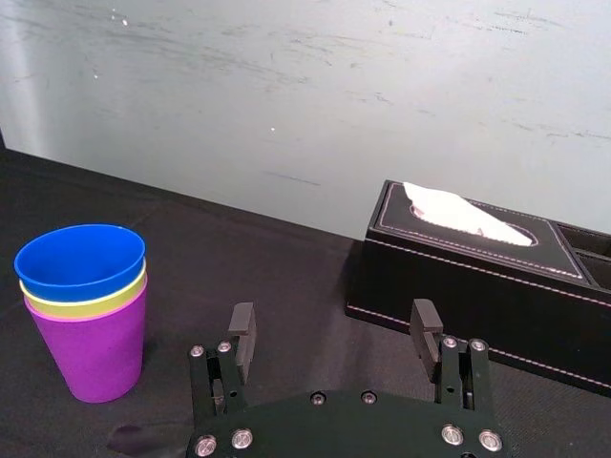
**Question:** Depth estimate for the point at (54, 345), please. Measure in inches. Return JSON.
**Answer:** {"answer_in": 8.1}

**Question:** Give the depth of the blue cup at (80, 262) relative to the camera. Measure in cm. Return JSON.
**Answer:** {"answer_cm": 23.5}

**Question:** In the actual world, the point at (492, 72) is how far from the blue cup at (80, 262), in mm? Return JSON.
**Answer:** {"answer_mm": 609}

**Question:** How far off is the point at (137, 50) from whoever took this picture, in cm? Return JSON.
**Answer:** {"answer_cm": 72.8}

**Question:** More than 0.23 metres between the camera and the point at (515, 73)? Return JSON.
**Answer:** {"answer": true}

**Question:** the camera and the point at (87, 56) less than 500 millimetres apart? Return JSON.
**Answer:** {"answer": false}

